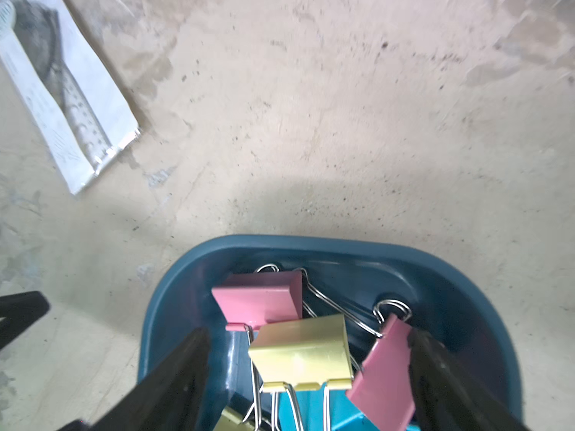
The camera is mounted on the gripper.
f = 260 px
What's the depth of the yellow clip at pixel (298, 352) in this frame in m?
around 0.138 m
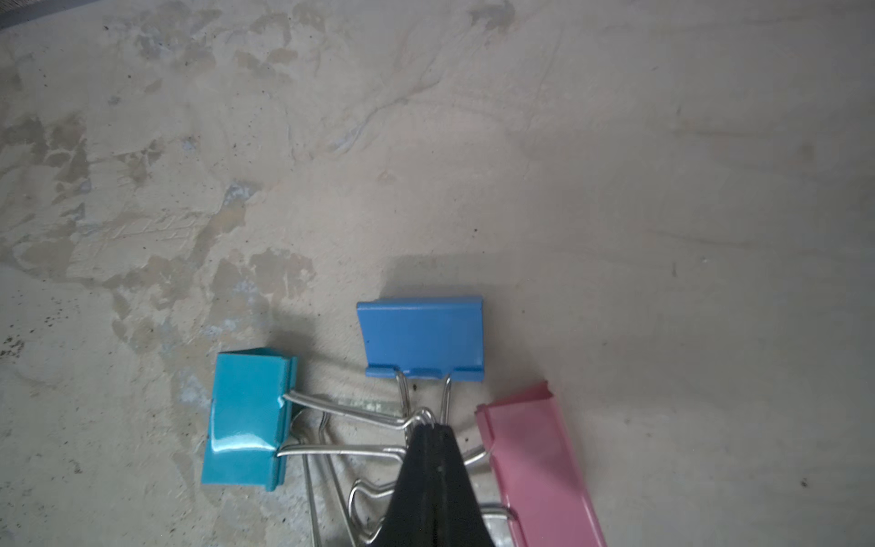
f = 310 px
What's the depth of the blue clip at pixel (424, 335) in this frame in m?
around 0.126 m
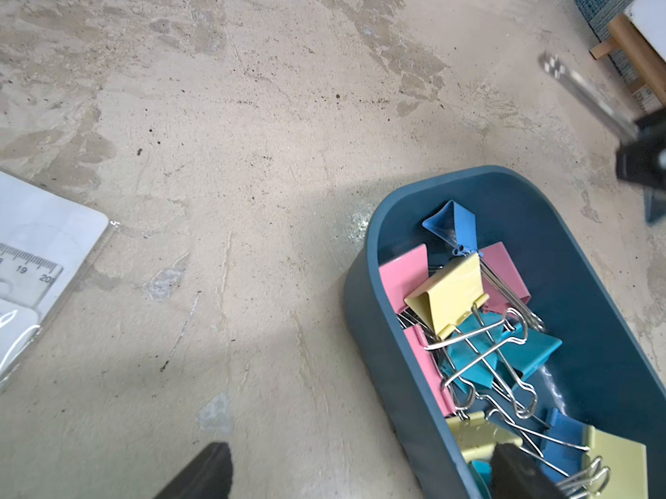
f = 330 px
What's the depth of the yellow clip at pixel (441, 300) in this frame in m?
around 0.204 m
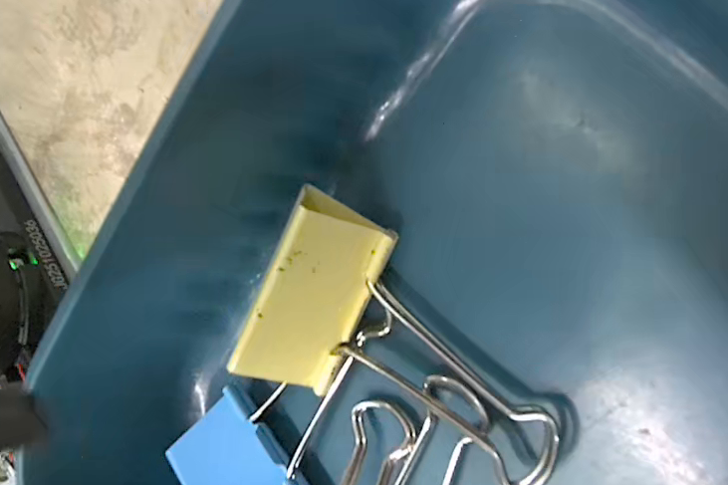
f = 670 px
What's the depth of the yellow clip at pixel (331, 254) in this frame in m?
around 0.189 m
